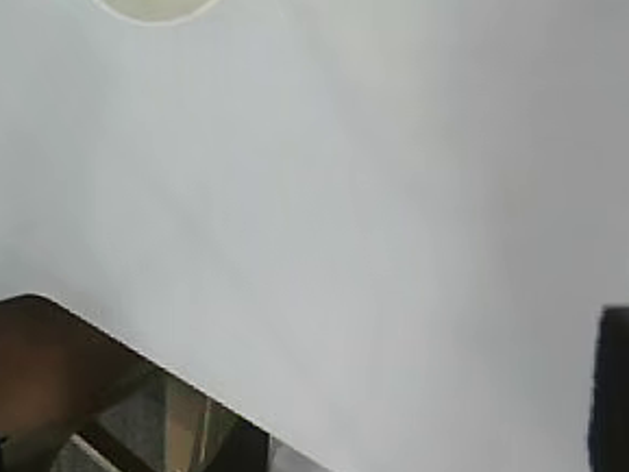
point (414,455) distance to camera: 37.5cm
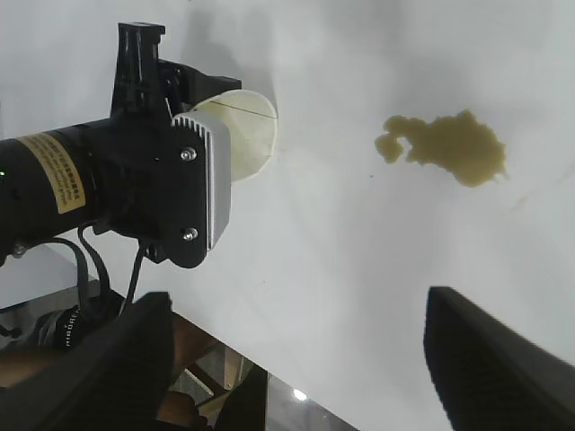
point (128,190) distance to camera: 22.6cm
